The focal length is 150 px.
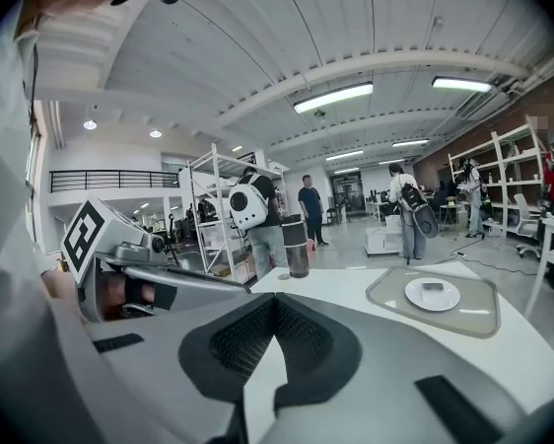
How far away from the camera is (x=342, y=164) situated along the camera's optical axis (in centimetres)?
516.6

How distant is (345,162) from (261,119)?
3.787 meters

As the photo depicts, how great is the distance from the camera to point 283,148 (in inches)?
152.51

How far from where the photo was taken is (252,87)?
5.734ft

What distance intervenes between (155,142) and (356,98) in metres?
8.331

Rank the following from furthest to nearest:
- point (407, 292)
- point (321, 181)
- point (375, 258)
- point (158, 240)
point (321, 181), point (375, 258), point (407, 292), point (158, 240)

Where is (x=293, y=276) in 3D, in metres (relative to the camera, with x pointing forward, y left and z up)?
(0.581, -0.066, -0.221)

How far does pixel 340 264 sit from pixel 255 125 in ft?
10.582

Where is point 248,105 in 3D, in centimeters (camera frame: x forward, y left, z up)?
(197.7, 44.4, 184.8)

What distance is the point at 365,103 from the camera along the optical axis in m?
2.240

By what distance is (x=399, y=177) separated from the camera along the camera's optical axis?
180.4 centimetres

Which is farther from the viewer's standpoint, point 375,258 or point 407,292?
point 375,258

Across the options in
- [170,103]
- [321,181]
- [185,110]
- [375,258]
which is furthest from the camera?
[321,181]

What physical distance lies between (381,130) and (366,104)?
65.49 inches

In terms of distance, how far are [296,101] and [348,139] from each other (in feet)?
8.588

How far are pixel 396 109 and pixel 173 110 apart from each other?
14.197 feet

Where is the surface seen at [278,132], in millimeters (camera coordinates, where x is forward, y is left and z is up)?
(3339, -36, 2195)

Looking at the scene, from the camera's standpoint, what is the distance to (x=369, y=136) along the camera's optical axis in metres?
3.780

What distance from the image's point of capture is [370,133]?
3588mm

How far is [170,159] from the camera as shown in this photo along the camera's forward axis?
6649 millimetres

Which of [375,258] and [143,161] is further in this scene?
[143,161]

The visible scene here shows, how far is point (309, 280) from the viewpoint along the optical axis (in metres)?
0.538

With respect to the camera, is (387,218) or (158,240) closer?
(158,240)
